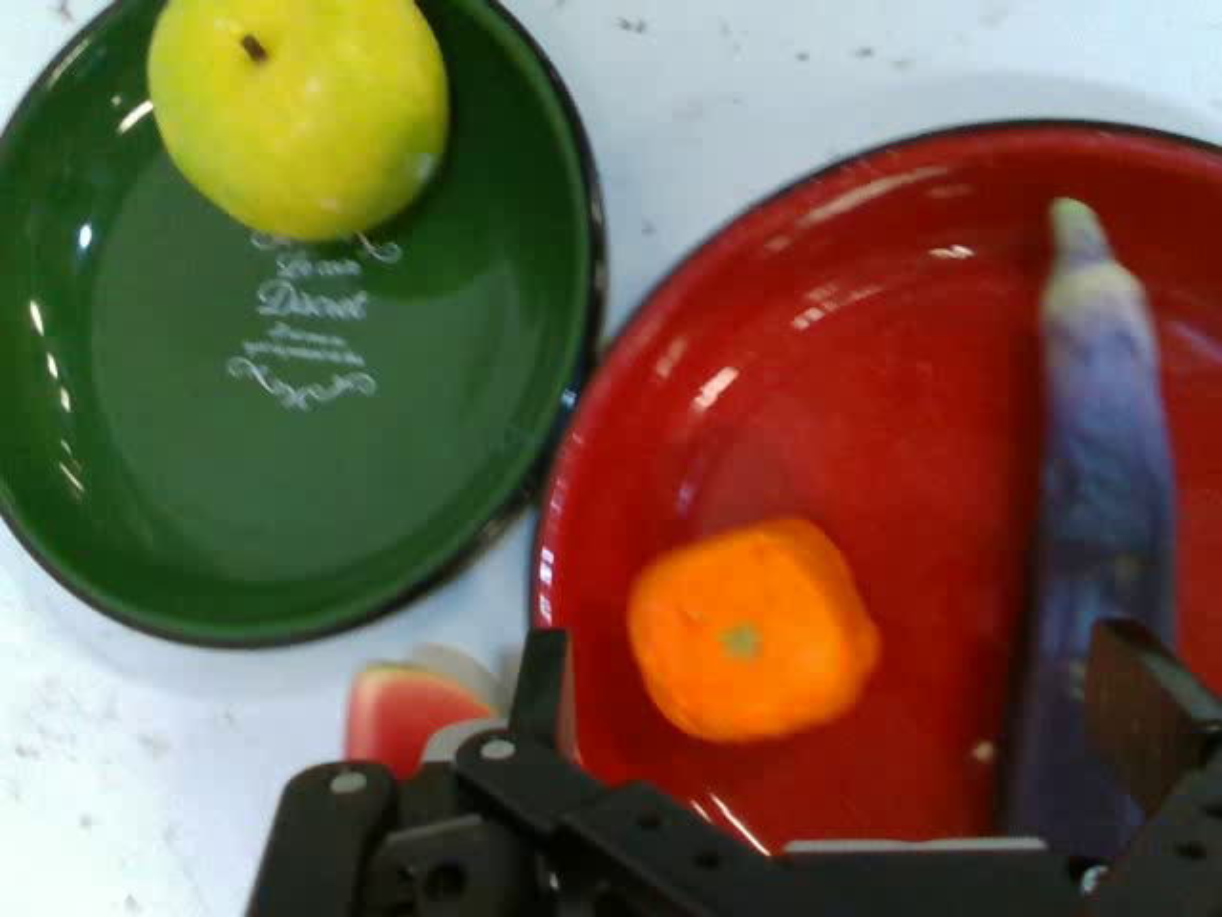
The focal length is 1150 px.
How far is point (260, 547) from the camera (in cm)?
37.7
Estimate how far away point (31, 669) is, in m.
0.399
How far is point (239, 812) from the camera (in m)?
0.373
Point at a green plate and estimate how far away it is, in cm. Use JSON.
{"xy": [115, 480], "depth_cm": 39.1}
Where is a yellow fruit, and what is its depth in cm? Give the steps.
Pixel: (296, 106)
Opposite edges: (155, 121), (449, 121)
Size in the image = 449 - 155 = 294 px
Physical size ≈ 8.3 cm
Distance from the camera = focal length · physical size / size in the image = 1150 · 8.3 / 294 = 32.5 cm
